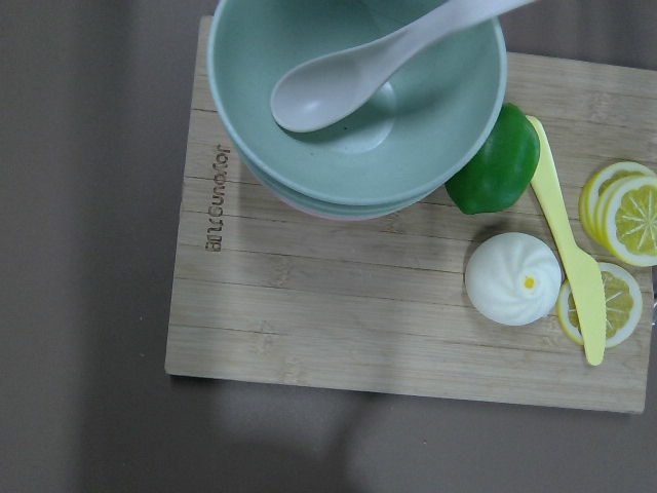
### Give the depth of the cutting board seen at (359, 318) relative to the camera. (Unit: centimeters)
About 32.2 cm

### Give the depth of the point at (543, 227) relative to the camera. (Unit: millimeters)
About 327 mm

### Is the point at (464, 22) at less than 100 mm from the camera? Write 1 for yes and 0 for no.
0

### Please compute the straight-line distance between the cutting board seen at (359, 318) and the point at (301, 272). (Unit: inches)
About 2.0 in

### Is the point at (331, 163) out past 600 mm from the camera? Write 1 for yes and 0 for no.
0

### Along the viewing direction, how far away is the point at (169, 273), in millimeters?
About 330 mm

